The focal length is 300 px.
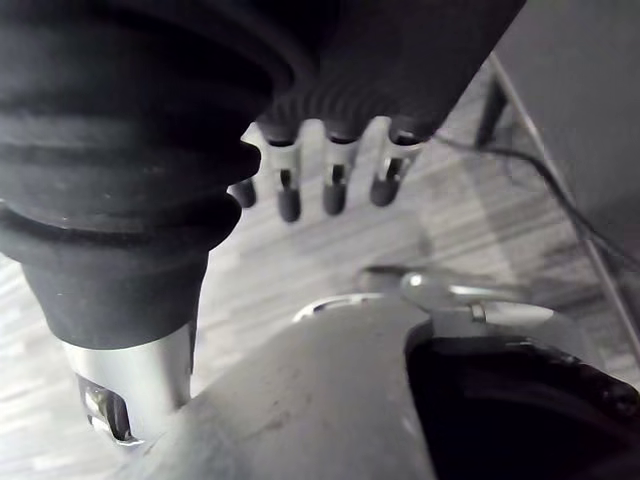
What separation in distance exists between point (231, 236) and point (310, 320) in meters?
0.569

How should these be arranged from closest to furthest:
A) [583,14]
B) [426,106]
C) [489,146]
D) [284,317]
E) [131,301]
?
1. [131,301]
2. [426,106]
3. [583,14]
4. [489,146]
5. [284,317]

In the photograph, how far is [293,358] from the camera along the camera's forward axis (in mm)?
111

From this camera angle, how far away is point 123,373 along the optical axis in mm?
70

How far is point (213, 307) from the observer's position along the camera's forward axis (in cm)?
66.5

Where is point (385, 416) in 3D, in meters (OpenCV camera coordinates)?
(0.020, 0.046, 0.084)

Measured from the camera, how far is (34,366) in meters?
0.848

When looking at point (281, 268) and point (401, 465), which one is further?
point (281, 268)

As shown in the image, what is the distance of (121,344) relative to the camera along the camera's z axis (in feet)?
0.218

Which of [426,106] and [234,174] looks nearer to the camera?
[234,174]

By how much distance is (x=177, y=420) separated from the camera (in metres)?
0.085

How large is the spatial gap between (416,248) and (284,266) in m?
0.256

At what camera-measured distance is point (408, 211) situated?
540 millimetres

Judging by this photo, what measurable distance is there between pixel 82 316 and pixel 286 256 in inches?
21.89

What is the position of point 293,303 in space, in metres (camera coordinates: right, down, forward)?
(-0.037, 0.103, 0.596)

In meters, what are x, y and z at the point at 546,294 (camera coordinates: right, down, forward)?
(0.346, 0.064, 0.449)

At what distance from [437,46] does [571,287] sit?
51.4 cm

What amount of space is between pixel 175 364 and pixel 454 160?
0.557 m

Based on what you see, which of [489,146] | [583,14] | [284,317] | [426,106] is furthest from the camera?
[284,317]

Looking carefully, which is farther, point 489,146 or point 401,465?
point 489,146

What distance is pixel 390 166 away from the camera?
6.21 inches

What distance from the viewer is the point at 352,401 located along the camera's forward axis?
0.088 meters

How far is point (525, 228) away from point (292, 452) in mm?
526
